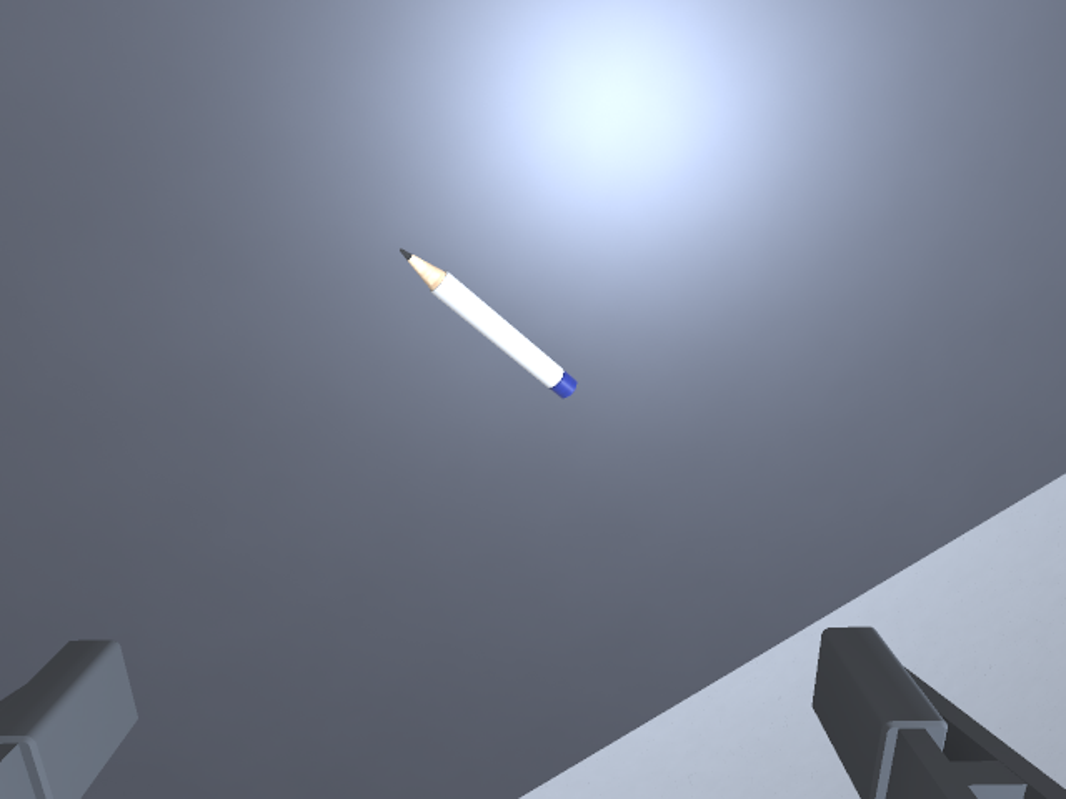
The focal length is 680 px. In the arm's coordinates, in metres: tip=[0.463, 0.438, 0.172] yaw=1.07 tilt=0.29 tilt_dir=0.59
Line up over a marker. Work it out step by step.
Marker: at (493, 327)
Going straight down, the gripper lands at: (381, 289)
Gap right in the picture ≈ 0.046 m
Gap up in the picture ≈ -0.018 m
Picture right, in the arm's axes = (cos(yaw), sin(yaw)) = (cos(1.07), sin(1.07)) = (0.480, 0.877)
Picture up, in the arm's axes = (-sin(yaw), cos(yaw)) = (-0.877, 0.480)
Move = gap right × picture right + gap up × picture up = 0.046 × (0.480, 0.877) + (-0.018) × (-0.877, 0.480) = (0.038, 0.032) m
Target = tip + move = (0.463, 0.438) + (0.038, 0.032) = (0.501, 0.470) m
Distance to move = √(0.038² + 0.032²) = 0.050 m
Lined up already (within 0.02 m)? 0.050 ≥ 0.02, so no
